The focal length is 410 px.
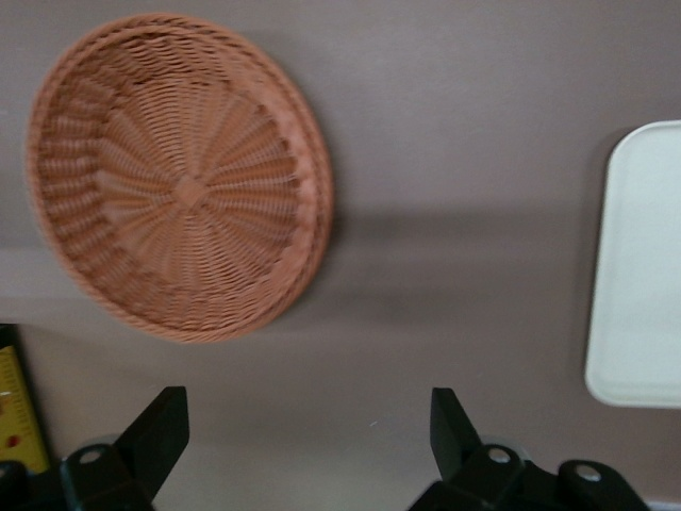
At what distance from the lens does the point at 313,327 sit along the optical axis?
447 millimetres

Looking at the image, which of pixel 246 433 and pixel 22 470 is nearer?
pixel 22 470

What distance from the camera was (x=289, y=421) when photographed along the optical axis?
1.605 ft

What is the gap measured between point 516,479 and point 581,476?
0.047 ft

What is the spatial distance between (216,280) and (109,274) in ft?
0.37

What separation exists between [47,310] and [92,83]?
29.1 cm

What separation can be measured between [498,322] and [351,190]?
19.6cm

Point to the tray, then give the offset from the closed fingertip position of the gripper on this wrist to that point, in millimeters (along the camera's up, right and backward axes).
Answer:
(638, 267), offset (46, 282, -210)

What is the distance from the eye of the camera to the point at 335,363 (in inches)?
17.96

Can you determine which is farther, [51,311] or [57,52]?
[51,311]

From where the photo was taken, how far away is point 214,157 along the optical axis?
0.40 m

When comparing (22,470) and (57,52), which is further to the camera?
(57,52)

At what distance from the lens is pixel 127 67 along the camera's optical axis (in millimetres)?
369

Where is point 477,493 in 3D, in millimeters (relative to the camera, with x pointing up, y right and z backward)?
(-50, 29, -88)

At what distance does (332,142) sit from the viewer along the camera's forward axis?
0.39 metres

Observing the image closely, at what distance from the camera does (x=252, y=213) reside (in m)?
0.41

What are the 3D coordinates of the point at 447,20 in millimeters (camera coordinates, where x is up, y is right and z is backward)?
(202, 87, -344)

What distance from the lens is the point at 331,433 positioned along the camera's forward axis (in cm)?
48.4
